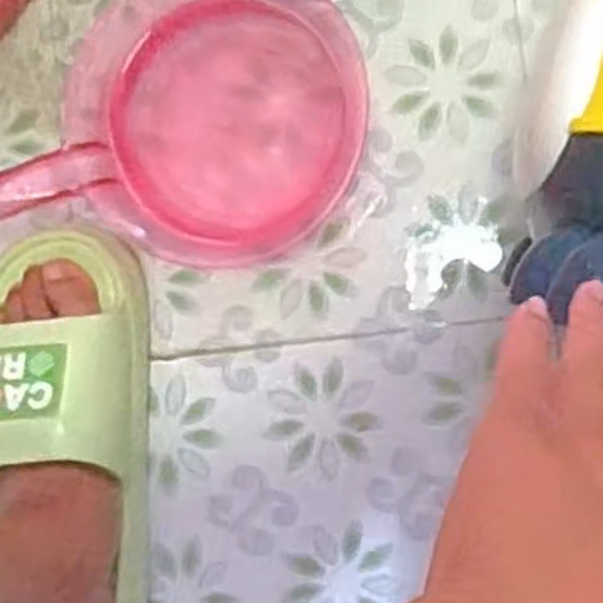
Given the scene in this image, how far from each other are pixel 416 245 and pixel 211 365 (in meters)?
0.149

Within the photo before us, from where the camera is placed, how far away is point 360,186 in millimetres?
627

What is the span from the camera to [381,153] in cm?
62.8

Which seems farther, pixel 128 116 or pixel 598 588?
pixel 128 116

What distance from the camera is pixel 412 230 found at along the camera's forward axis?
0.627 meters

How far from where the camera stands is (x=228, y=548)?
0.651 meters

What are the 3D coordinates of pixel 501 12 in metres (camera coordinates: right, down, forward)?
(0.126, -0.182, 0.620)

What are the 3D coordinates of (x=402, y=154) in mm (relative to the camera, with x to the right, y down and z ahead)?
(63, -92, 627)

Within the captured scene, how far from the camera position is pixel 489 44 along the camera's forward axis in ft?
2.036

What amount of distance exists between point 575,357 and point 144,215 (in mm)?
359

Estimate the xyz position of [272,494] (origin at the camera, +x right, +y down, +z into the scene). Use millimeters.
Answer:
(-18, 120, 642)

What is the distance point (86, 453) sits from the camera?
591 mm

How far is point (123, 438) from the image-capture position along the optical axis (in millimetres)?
611

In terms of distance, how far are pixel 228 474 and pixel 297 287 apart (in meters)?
0.124

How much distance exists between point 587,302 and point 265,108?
13.72 inches

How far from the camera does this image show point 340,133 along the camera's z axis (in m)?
0.617

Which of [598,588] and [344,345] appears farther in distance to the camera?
[344,345]

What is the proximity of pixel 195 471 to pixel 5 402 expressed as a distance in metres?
0.126

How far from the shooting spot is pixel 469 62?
0.623 meters

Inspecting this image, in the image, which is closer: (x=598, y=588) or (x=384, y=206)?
(x=598, y=588)

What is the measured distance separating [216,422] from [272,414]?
1.37 inches
